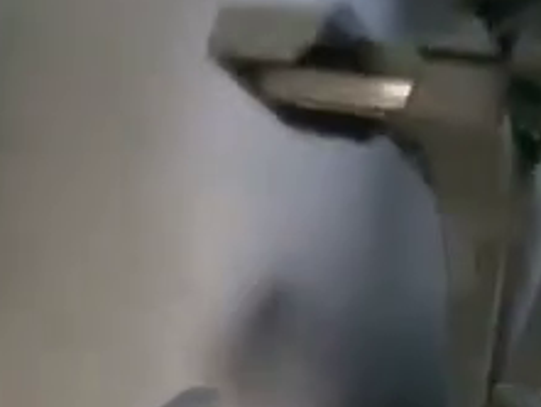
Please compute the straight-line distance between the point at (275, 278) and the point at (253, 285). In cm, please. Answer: 0.8
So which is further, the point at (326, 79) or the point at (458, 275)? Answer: point at (326, 79)
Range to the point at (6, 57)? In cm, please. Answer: 32.5
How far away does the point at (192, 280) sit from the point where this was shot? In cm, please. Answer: 24.5
